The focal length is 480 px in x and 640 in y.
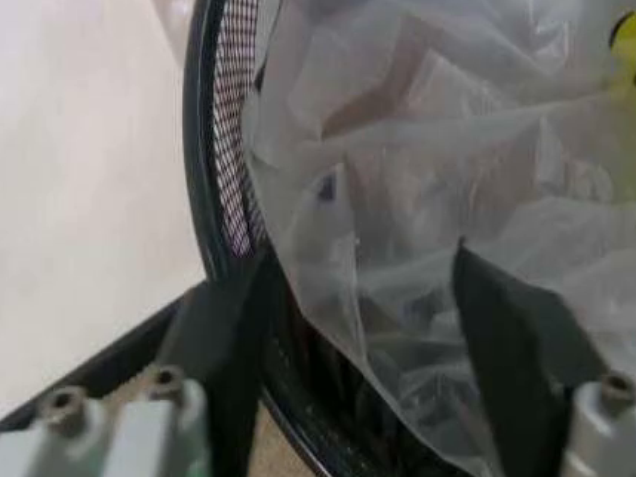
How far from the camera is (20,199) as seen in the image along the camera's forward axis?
41.6cm

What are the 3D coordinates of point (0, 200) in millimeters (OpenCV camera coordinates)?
(-268, -24, 410)

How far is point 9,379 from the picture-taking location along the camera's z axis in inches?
19.88

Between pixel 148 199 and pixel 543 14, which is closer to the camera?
pixel 543 14

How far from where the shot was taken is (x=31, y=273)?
454mm

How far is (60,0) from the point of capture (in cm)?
35.7

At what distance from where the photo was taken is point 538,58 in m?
0.235

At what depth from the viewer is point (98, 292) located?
1.632ft

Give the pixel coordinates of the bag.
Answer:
(445, 120)

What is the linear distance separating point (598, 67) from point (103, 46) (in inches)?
13.48

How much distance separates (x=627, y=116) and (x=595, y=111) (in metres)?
0.015

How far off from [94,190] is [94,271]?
75 millimetres

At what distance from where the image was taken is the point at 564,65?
23.5 centimetres

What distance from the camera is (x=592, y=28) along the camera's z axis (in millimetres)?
233

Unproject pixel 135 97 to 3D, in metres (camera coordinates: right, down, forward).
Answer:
(-0.154, -0.089, 0.414)

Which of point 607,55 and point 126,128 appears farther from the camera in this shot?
point 126,128

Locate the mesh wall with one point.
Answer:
(230, 147)

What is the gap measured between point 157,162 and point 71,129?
0.075 m
